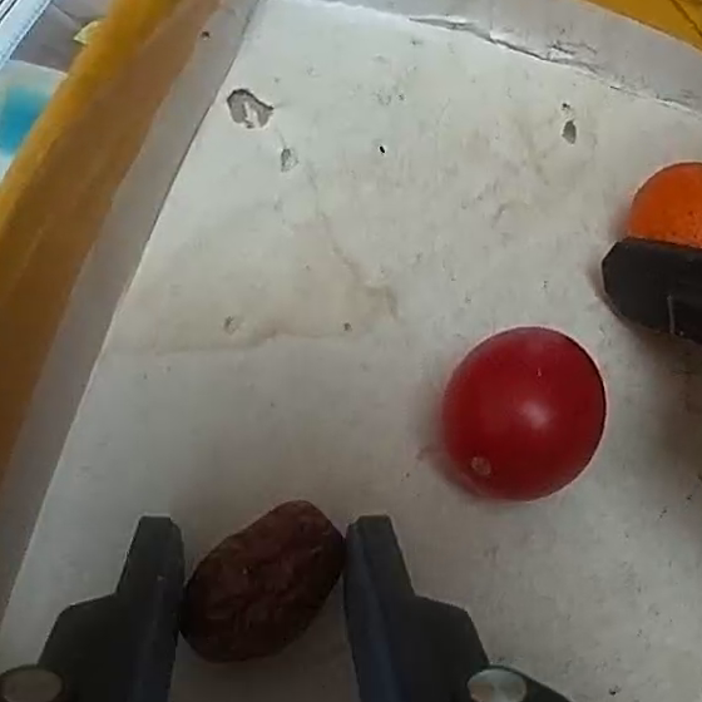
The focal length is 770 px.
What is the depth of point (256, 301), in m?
0.154
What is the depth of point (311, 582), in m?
0.118
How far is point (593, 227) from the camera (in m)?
0.172
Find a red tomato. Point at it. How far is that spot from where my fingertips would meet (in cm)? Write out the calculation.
Where the fingertips would meet: at (257, 543), depth ≈ 13.1 cm
Red tomato: at (524, 398), depth ≈ 12.2 cm
Ahead = object depth - fingertip depth = 12.2 - 13.1 = -0.9 cm
Right of the fingertips ≈ 4.4 cm
Down from the fingertips ≈ -2.6 cm
Distance = √(ahead² + right² + down²) = √((-0.9)² + 4.4² + (-2.6)²) = 5.2 cm
